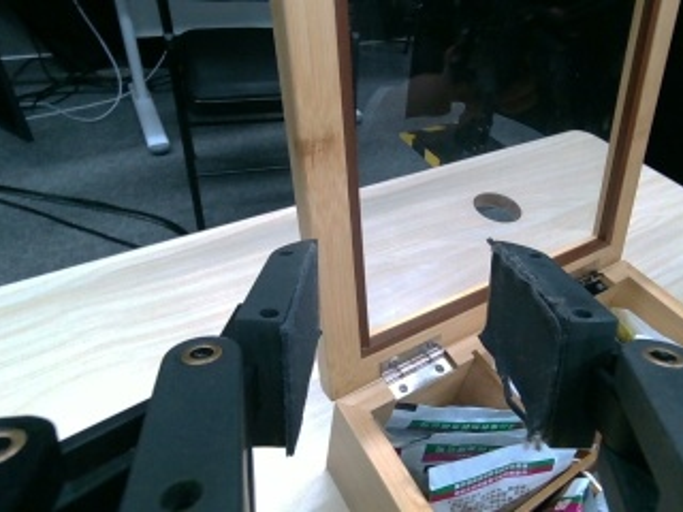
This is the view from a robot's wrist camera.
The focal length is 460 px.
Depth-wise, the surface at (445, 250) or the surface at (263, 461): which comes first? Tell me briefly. That's the surface at (445, 250).
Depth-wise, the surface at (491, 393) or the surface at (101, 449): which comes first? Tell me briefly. That's the surface at (101, 449).
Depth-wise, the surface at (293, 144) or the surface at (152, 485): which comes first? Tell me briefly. That's the surface at (152, 485).
